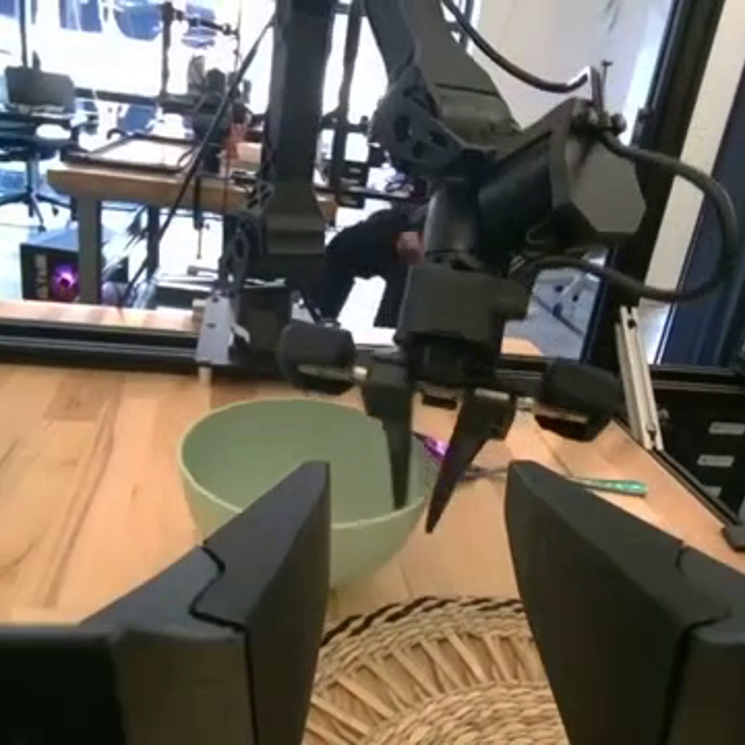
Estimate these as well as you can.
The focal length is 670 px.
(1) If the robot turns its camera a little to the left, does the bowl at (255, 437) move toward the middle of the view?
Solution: yes
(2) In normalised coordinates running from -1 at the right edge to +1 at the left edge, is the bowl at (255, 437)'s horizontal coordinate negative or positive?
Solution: positive
